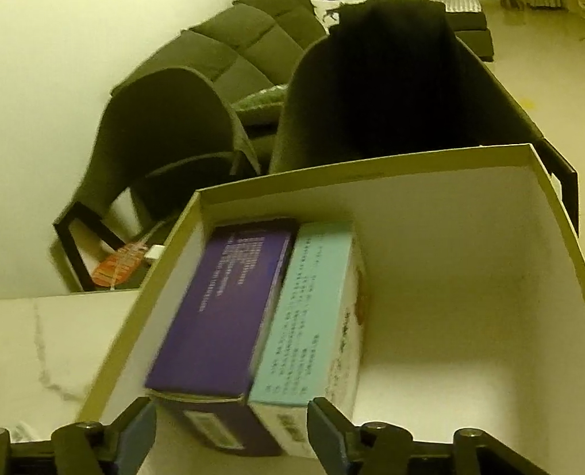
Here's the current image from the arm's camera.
Q1. More than 8 in between the camera and the purple carton located at (x=227, y=309)?
A1. yes

Q2. More than 76 in between the camera and the spot at (x=64, y=42)?
A2. no

Q3. More than 5 in between the camera and the teal carton located at (x=314, y=309)?
A3. yes

Q4. More than 20 in between the camera and the spot at (x=441, y=410)?
A4. no

Q5. More than 6 in between the camera and the spot at (x=488, y=265)?
A5. yes

Q6. More than 40 in between the camera and the spot at (x=31, y=366)?
A6. no

